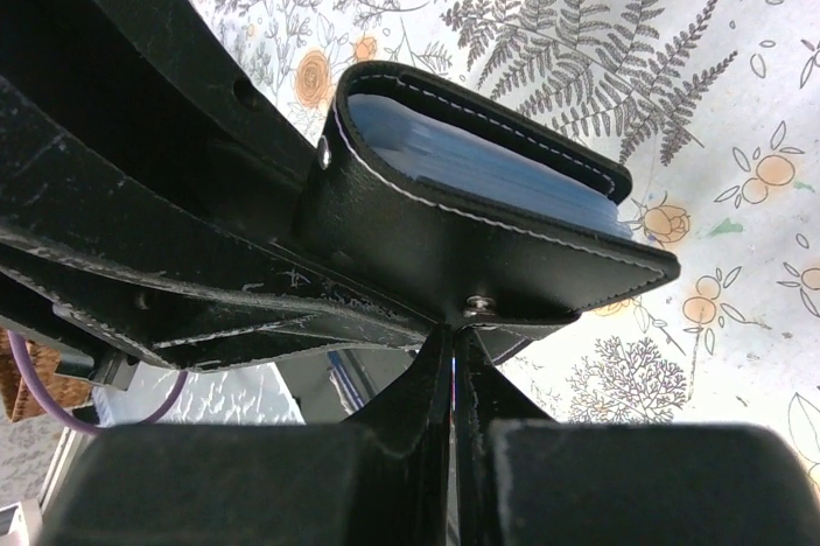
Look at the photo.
i need the depth for the card holder @ (x=456, y=210)
I need it in cm. Reply in plain English.
=> Looks like 9.3 cm.
Edge to edge, how wide is the card holder @ (x=456, y=210) in cm? Reply in plain English.
=> 7.7 cm or so.
